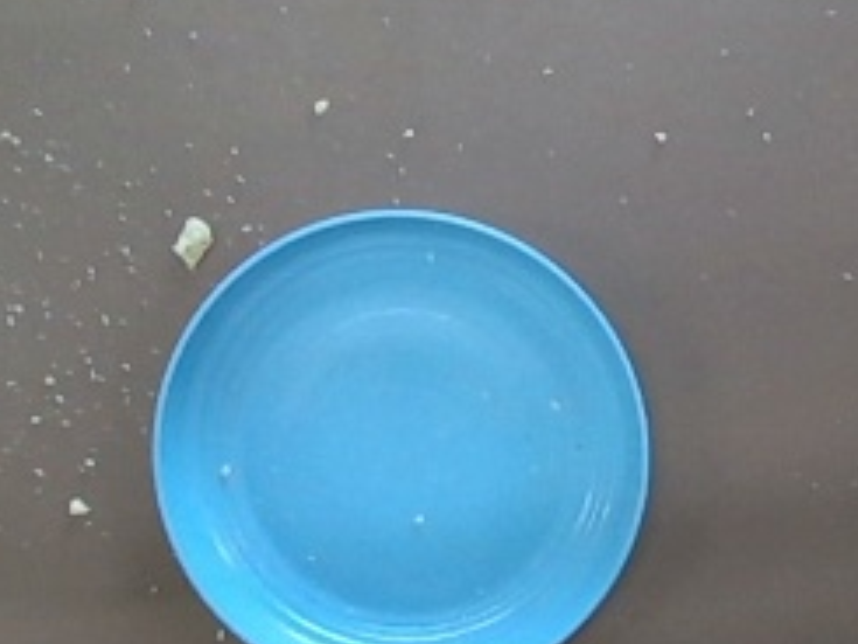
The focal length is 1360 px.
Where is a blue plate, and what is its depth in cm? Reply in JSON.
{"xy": [404, 428], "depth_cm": 56.0}
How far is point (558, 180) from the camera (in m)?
0.551
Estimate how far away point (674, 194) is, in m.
0.552
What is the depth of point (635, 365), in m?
0.562
